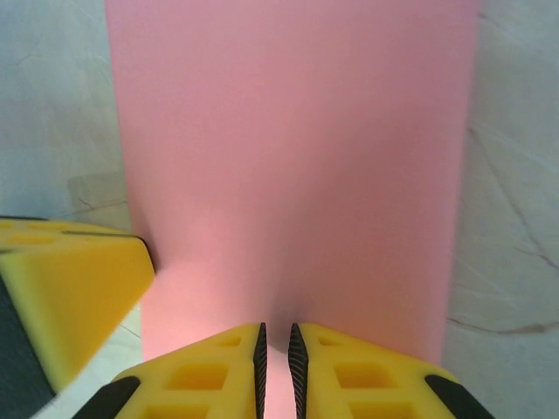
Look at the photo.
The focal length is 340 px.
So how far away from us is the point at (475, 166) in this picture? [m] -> 0.064 meters
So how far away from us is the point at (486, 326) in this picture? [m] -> 0.071 meters
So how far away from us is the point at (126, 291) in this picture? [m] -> 0.096 meters
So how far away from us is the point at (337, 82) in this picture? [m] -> 0.071 meters
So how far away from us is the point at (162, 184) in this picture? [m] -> 0.099 meters
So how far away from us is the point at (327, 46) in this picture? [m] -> 0.071 meters
